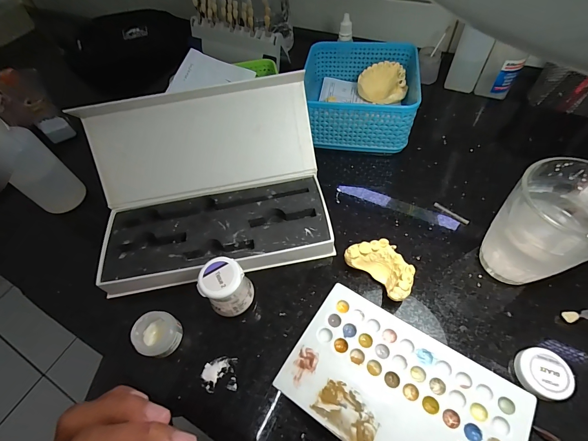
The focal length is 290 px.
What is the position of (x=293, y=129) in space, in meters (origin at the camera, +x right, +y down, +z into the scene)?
(-0.001, -0.092, 0.296)

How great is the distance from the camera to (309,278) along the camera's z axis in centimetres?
26.9

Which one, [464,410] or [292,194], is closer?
[464,410]

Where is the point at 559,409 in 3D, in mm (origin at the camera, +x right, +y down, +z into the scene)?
(184, 131, 204)

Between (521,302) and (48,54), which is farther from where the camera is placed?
(48,54)

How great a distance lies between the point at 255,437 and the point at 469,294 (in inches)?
7.95

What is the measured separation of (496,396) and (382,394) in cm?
7.6

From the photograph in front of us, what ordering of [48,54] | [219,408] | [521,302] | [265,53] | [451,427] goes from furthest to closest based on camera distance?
[48,54], [265,53], [521,302], [219,408], [451,427]

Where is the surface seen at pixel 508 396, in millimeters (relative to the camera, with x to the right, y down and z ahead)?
(145, 119, 199)

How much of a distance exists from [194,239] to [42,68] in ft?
1.889

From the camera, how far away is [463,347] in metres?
0.227

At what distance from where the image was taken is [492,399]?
0.653 feet

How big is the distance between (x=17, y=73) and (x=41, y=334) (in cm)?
99.3

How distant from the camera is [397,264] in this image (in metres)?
0.253

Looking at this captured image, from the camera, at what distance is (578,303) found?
23.8 cm

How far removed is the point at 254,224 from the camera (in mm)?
284

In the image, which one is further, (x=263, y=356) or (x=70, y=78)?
(x=70, y=78)

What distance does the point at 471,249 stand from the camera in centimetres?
27.2

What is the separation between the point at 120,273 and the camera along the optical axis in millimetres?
266

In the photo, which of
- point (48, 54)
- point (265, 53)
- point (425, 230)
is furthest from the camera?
point (48, 54)

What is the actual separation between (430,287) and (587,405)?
121 mm

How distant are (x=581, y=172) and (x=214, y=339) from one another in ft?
0.987

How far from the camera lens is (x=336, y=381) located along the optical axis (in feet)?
0.693
